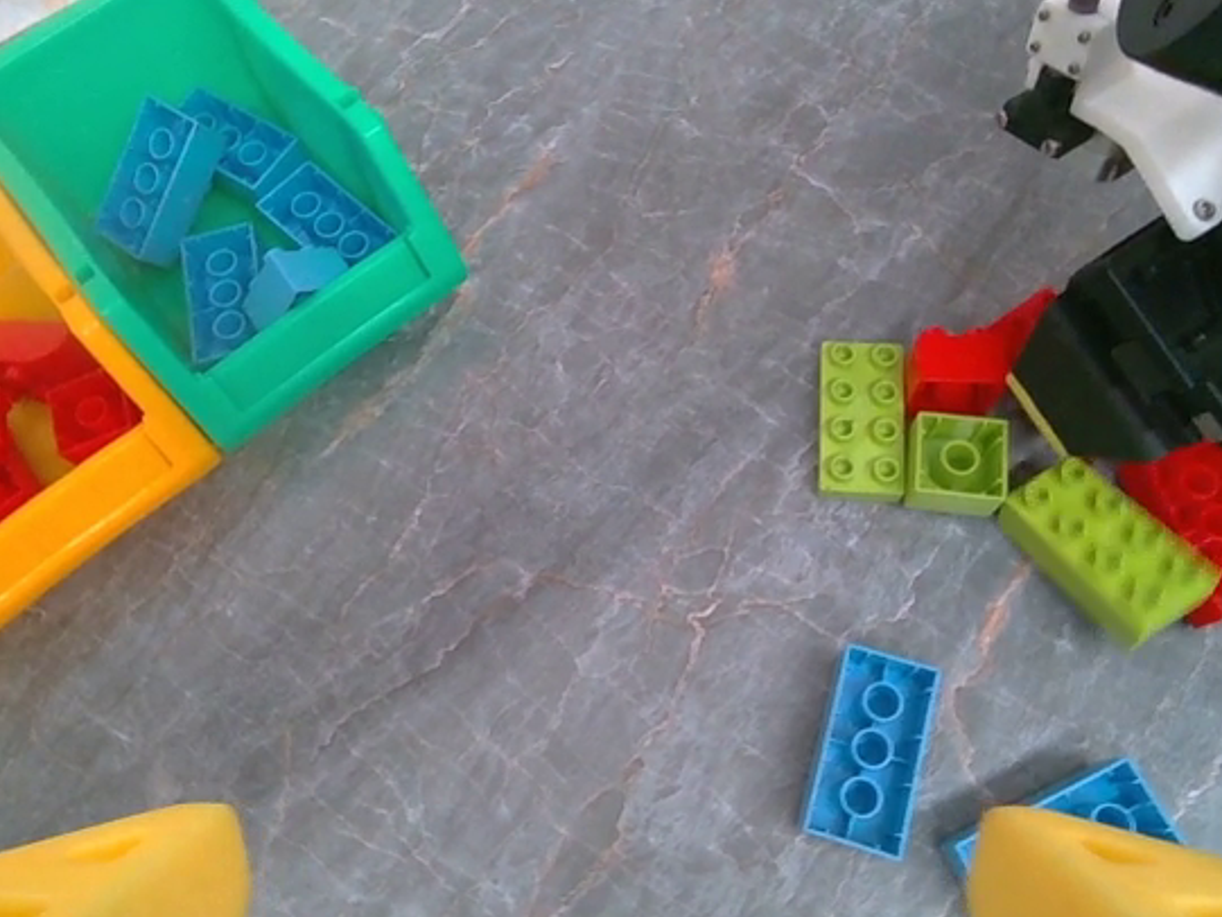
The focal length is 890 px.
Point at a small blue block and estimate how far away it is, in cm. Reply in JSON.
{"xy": [884, 705], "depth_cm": 29.9}
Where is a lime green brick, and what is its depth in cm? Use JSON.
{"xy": [1130, 572], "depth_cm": 30.5}
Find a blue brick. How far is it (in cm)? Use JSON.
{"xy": [1110, 796], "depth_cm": 28.3}
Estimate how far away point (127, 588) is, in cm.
35.7
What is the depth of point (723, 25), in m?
0.425
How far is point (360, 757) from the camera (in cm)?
32.7
